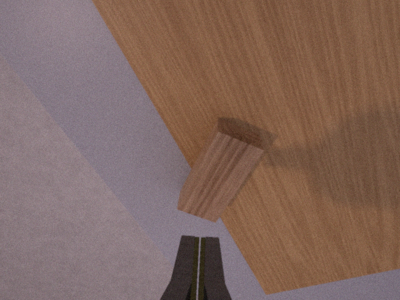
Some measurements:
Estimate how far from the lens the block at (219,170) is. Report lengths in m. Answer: 0.176
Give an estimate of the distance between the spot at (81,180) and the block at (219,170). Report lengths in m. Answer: 1.254
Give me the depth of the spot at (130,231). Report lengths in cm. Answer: 144.7
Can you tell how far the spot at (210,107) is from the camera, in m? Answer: 0.174
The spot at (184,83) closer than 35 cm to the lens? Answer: yes
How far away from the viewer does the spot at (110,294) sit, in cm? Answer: 179.0
